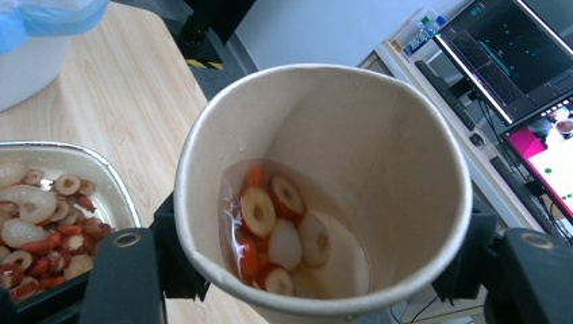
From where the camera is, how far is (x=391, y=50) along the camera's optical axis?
4.358 feet

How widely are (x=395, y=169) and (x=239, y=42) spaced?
1958 mm

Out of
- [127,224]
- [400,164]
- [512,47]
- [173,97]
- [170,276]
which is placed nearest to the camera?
[170,276]

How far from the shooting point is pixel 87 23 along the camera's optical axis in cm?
27.6

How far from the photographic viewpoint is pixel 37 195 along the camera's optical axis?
18.5cm

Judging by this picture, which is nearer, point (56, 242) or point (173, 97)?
point (56, 242)

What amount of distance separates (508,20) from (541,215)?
0.913m

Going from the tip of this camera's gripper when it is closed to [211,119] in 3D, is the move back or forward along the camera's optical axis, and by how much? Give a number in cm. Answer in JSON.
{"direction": "back", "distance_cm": 2.9}

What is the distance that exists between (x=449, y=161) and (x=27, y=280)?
226mm

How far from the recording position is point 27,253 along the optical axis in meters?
0.174

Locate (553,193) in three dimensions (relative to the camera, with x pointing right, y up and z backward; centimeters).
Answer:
(122.8, -14.6, -133.7)

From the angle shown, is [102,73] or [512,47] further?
[512,47]

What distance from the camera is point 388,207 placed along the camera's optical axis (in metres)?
0.108

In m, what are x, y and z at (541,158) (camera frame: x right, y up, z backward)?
(1.188, 0.015, -1.354)

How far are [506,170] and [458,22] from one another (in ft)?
2.583

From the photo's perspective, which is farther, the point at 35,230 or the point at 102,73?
the point at 102,73

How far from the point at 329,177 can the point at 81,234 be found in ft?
0.588

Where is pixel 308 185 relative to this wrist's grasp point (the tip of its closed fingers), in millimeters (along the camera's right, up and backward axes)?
(2, -4, -24)

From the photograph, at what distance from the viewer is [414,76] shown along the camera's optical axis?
4.233 ft

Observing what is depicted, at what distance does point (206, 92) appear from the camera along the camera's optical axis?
1526mm

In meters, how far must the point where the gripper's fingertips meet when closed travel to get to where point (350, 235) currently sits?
0.042

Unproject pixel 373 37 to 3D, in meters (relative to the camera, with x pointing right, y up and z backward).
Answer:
(0.407, 0.577, -1.352)

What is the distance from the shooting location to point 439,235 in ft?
0.234

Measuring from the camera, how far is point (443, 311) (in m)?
1.362

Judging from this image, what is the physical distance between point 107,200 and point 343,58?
4.612ft

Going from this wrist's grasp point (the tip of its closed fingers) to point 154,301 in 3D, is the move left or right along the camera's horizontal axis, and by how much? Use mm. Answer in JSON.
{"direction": "left", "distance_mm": 31}

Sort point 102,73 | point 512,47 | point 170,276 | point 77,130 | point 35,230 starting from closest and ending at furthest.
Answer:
point 170,276 < point 35,230 < point 77,130 < point 102,73 < point 512,47
